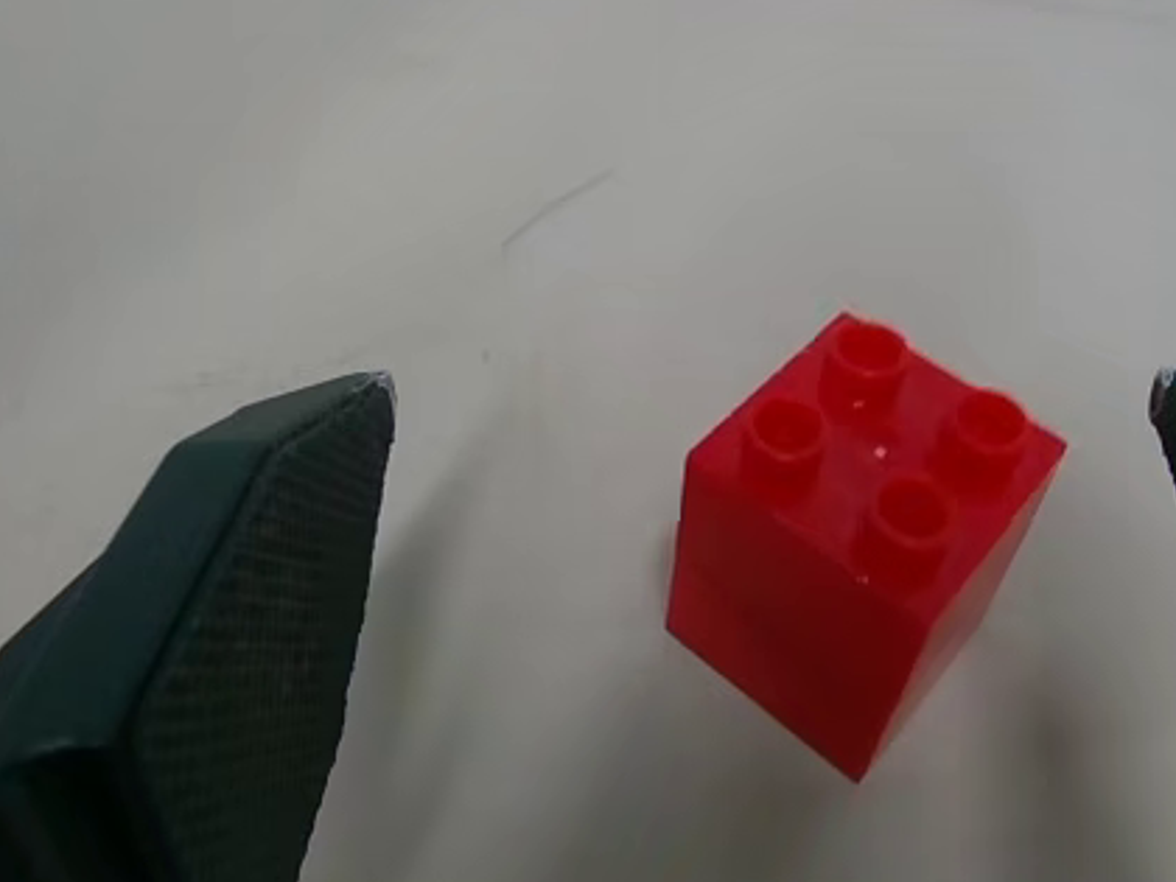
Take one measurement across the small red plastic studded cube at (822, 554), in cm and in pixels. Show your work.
True span: about 4.3 cm
Endpoints: (729, 678), (955, 379)
Apparent span = sqrt((955 - 729)^2 + (678 - 379)^2) = 375 px
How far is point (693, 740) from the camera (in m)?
0.13
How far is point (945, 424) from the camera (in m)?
0.11
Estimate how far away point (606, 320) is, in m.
0.17
